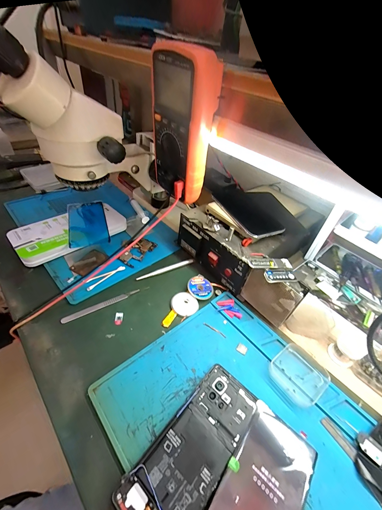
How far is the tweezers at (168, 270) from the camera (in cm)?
42.9
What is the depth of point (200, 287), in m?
0.393
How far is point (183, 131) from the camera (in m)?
0.278
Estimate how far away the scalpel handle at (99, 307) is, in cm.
35.9
